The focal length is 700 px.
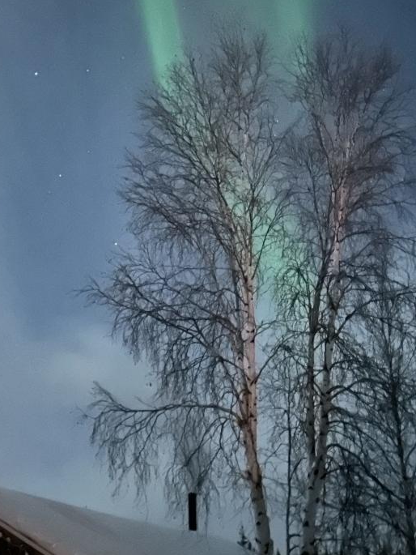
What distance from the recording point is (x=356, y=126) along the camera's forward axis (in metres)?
11.2

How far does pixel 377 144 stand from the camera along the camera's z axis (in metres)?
11.1

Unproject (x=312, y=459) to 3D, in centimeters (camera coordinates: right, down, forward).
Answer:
(149, 256, 1025)

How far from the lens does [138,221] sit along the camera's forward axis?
435 inches

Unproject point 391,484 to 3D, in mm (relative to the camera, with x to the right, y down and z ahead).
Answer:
(4688, 5240, 18476)

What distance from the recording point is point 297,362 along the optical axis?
33.8ft

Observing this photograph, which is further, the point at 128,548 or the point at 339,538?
the point at 128,548

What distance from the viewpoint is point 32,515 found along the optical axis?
443 inches

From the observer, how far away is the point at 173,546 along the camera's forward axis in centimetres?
1496

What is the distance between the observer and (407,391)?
976cm

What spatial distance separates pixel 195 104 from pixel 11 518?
6.97 metres

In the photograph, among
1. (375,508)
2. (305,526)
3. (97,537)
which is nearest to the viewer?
(305,526)

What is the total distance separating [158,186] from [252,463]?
437cm

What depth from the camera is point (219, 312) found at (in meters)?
10.7

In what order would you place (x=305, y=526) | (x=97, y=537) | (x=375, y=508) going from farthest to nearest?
1. (x=375, y=508)
2. (x=97, y=537)
3. (x=305, y=526)

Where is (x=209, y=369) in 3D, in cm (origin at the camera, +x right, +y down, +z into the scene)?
(2, 131, 1039)

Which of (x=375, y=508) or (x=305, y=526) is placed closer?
(x=305, y=526)

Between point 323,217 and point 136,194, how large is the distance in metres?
2.97

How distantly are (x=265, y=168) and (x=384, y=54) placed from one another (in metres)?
2.72

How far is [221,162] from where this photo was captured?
11288mm

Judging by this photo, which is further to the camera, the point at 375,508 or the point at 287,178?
the point at 375,508

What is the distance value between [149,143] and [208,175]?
43.7 inches

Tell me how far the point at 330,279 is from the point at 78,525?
6.02m
